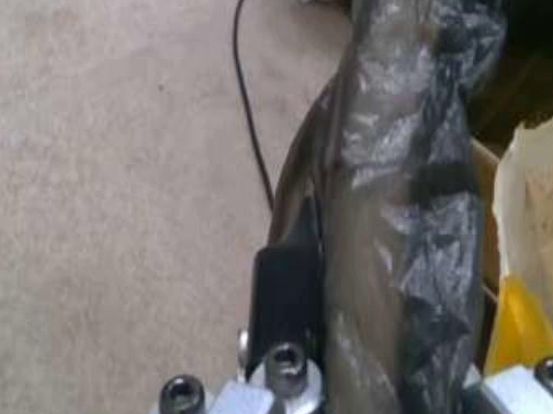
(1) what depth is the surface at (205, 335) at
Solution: Approximately 533 millimeters.
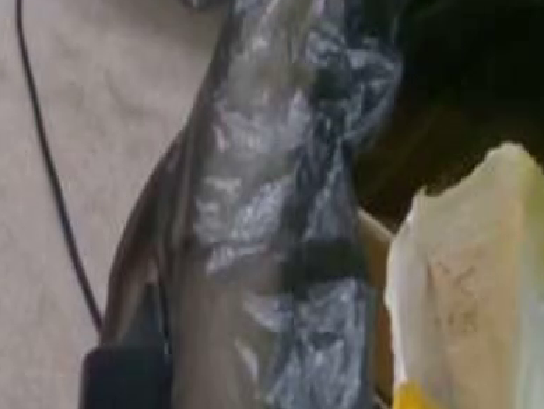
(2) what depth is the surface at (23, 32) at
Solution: Approximately 771 millimeters.
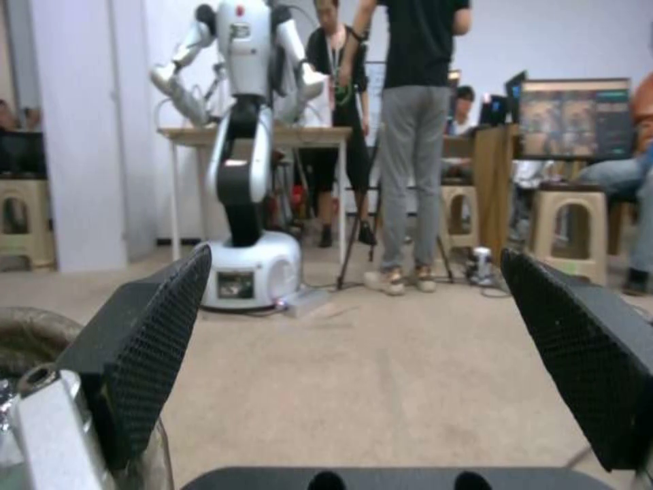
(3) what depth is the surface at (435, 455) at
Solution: Approximately 730 millimeters.
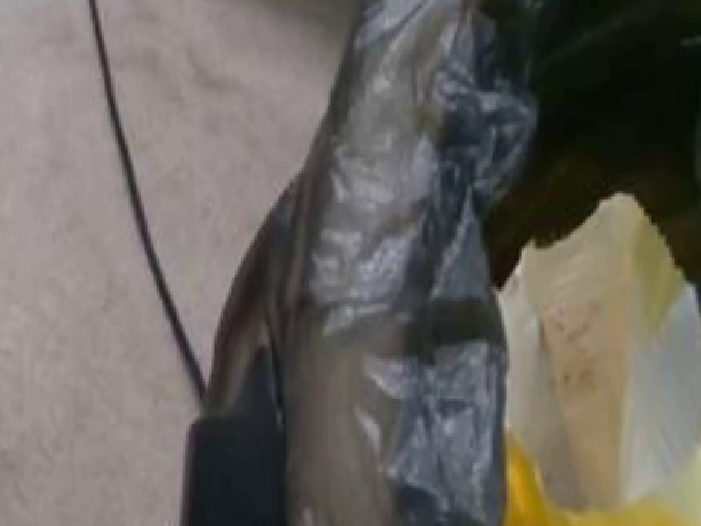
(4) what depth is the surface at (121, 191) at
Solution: Approximately 632 millimeters.
